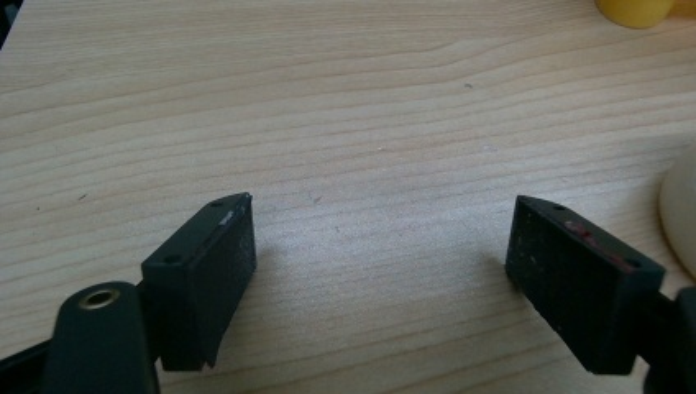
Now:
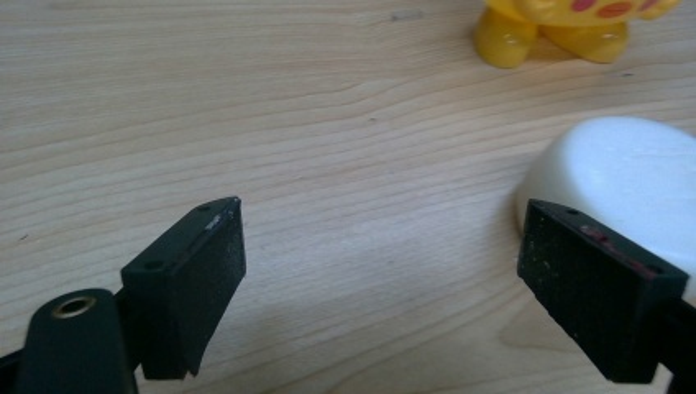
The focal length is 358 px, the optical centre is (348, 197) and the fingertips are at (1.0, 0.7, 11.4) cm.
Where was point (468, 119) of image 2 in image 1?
[589, 89]
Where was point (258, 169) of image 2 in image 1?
[333, 137]
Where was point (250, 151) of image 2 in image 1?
[324, 116]
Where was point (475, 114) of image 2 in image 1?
[597, 83]
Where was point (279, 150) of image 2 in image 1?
[358, 116]
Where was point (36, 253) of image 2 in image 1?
[94, 215]
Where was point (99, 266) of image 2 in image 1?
[156, 235]
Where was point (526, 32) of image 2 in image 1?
out of view
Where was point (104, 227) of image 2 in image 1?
[163, 192]
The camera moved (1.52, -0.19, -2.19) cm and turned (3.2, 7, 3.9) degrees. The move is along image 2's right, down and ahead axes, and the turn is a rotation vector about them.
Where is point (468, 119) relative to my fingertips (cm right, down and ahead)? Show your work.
Match in image 1: (589, 89)
Lens distortion: small
Corrected for the turn = (589, 89) rotated by (-3.2, -7, -3.9) degrees = (521, 104)
Parallax in x = 521 − 468 = 53 px
Pixels from centre = 521 − 348 = 173 px
Depth = (focal length × move right − pixels from centre × move ahead) / parallax = (358 × 1.52 − 173 × (-2.19)) / 53 = (544.16 − (-378.87)) / 53 = 923.03 / 53 = 17.4 cm
Right of the camera = (x − centre x) × depth / focal length = (468 − 348) × 17.4 / 358 = 5.8 cm
Down from the camera = (y − centre y) × depth / focal length = (119 − 197) × 17.4 / 358 = -3.8 cm
Offset = (right, down, depth) − fingertips = (5.8, -3.8, 17.4) − (1.0, 0.7, 11.4) = (4.8, -4.5, 6.0) cm
Between the fingers? no
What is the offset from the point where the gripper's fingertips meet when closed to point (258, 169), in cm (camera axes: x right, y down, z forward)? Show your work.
Match in image 1: (333, 137)
Lens distortion: small
Corrected for the turn = (333, 137) rotated by (-3.2, -7, -3.9) degrees = (286, 159)
Parallax in x = 286 − 258 = 28 px
Pixels from centre = 286 − 348 = -62 px
Depth = (focal length × move right − pixels from centre × move ahead) / parallax = (358 × 1.52 − (-62) × (-2.19)) / 28 = (544.16 − 135.78) / 28 = 408.38 / 28 = 14.6 cm
Right of the camera = (x − centre x) × depth / focal length = (258 − 348) × 14.6 / 358 = -3.7 cm
Down from the camera = (y − centre y) × depth / focal length = (169 − 197) × 14.6 / 358 = -1.1 cm
Offset = (right, down, depth) − fingertips = (-3.7, -1.1, 14.6) − (1.0, 0.7, 11.4) = (-4.7, -1.8, 3.2) cm
Between the fingers? no
